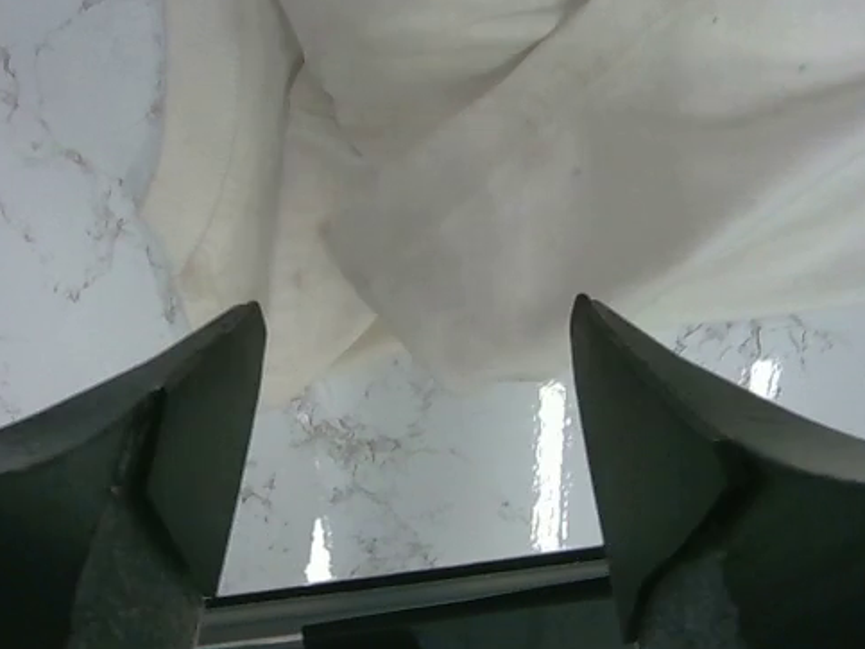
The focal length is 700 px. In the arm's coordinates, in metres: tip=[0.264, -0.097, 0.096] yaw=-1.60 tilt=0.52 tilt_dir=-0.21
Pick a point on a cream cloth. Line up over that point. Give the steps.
Cream cloth: pixel (556, 121)
Spot straight below the gripper: (390, 192)
Gap right in the image ≈ 0.053 m
Gap up in the image ≈ 0.023 m
Image right, in the arm's axes = (cos(yaw), sin(yaw)) = (cos(-1.60), sin(-1.60)) = (-0.029, -1.000)
Image up, in the arm's axes = (-sin(yaw), cos(yaw)) = (1.000, -0.029)
Move = gap right × image right + gap up × image up = 0.053 × (-0.029, -1.000) + 0.023 × (1.000, -0.029) = (0.021, -0.054) m
Goal = tip + move = (0.264, -0.097) + (0.021, -0.054) = (0.285, -0.151) m
Distance to move = √(0.021² + (-0.054)²) = 0.058 m
Lined up already (within 0.02 m)? 0.058 ≥ 0.02, so no
